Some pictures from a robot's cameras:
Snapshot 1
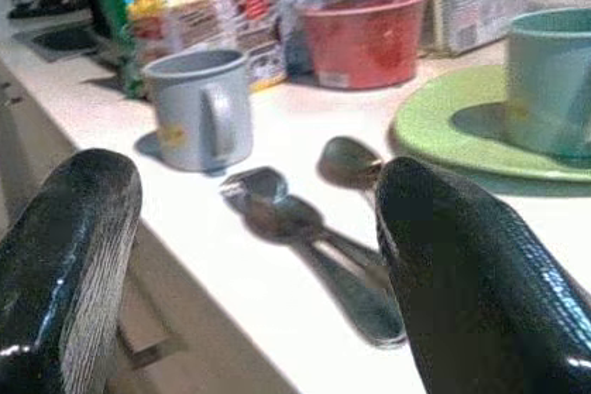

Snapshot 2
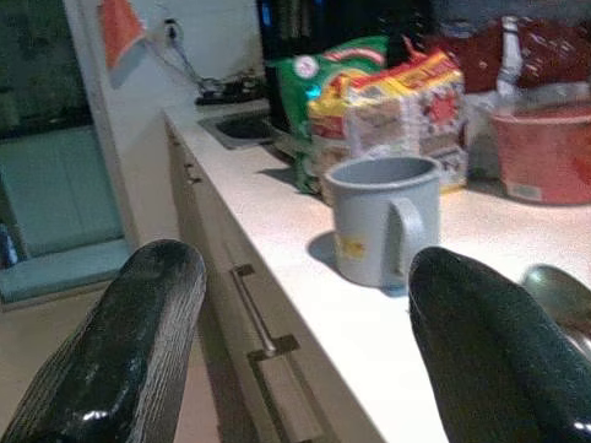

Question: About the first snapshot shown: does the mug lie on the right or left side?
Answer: Left.

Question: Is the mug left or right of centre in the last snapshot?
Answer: Right.

